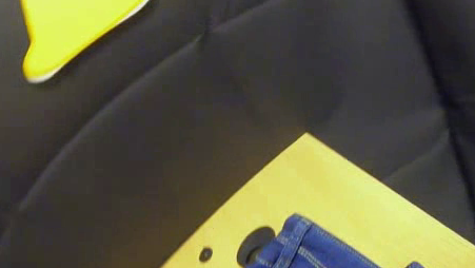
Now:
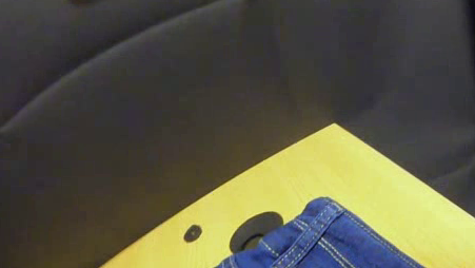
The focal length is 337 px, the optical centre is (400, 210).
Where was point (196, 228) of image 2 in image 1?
[207, 249]
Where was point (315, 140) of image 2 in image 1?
[290, 153]
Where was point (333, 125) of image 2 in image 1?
[305, 135]
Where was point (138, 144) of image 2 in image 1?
[140, 189]
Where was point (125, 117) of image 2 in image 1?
[123, 170]
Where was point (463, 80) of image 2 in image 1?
[417, 68]
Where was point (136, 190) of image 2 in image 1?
[149, 227]
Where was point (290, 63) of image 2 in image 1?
[252, 91]
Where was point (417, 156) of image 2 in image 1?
[390, 146]
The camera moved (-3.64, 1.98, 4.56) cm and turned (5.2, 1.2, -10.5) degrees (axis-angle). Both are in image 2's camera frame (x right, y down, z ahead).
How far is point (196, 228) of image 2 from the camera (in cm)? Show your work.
Match in image 1: (207, 249)
Lens distortion: too large to triangulate
Depth by eye: about 30.1 cm
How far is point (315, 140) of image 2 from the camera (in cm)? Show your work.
Match in image 1: (290, 153)
Lens distortion: too large to triangulate
Depth by eye: about 37.7 cm
